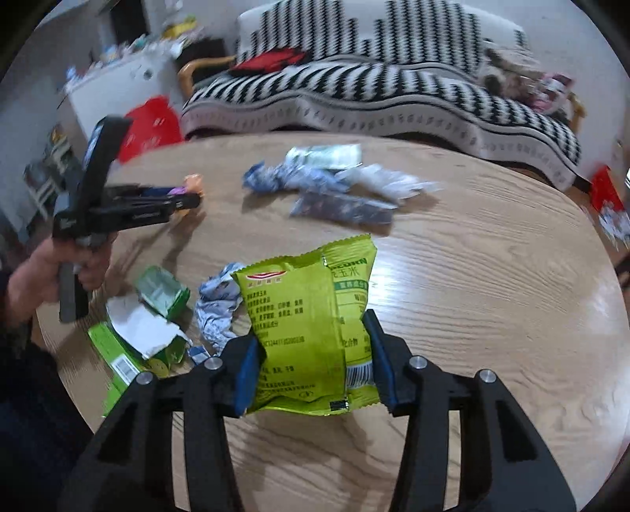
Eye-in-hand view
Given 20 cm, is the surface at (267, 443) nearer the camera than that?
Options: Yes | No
Yes
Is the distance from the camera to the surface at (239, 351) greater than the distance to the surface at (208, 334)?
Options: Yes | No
No
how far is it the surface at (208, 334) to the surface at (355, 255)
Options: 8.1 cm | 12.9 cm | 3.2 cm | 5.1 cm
12.9 cm
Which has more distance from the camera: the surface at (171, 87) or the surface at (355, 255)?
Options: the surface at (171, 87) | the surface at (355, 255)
the surface at (171, 87)
